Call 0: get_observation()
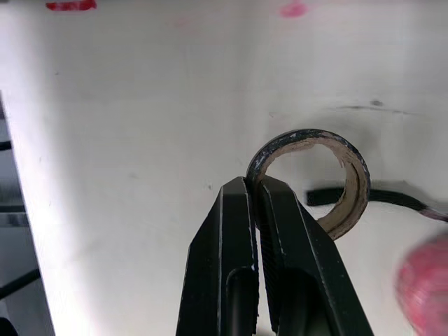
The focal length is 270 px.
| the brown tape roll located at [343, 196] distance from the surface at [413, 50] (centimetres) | 6.3 |
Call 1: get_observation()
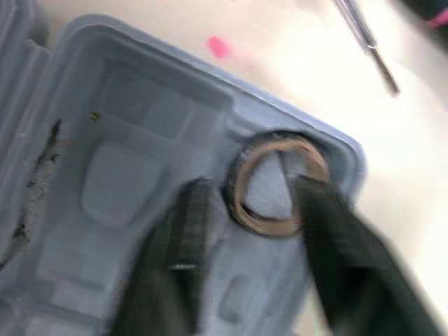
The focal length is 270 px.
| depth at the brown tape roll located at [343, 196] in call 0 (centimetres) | 11.4 |
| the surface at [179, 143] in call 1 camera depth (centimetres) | 10.6 |
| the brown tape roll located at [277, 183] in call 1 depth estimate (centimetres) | 11.2 |
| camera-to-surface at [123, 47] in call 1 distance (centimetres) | 9.3 |
